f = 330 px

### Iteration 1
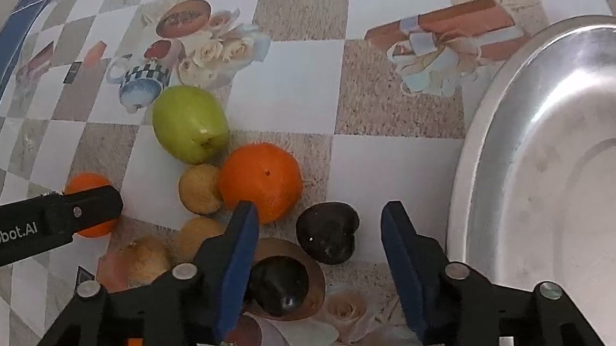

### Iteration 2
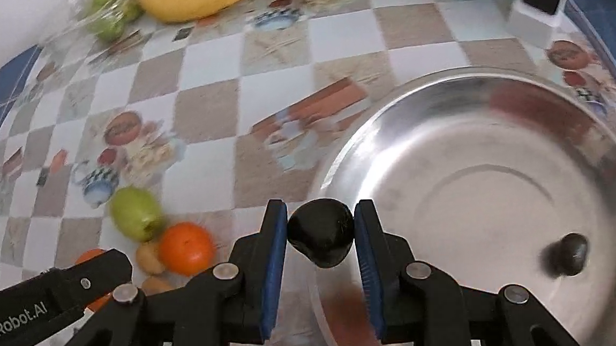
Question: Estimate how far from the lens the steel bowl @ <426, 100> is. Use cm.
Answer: About 21.3 cm.

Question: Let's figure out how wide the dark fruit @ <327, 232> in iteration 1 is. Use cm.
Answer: About 2.5 cm.

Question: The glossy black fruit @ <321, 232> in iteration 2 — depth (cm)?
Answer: About 11.7 cm.

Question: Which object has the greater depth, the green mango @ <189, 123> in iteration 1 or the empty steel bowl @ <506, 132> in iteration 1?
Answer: The green mango.

